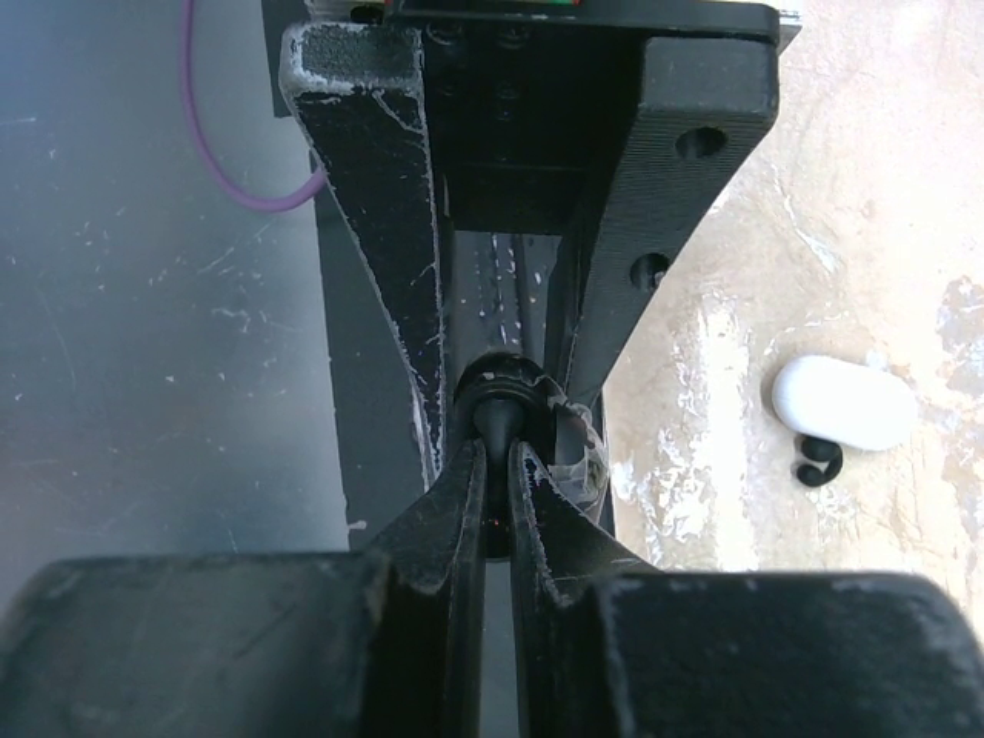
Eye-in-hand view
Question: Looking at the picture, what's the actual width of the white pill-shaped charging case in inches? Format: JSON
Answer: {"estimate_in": 1.5}

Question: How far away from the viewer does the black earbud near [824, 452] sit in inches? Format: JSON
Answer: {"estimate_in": 12.0}

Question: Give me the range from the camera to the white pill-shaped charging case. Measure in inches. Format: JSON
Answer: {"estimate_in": 11.4}

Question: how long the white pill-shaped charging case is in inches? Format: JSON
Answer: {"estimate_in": 2.6}

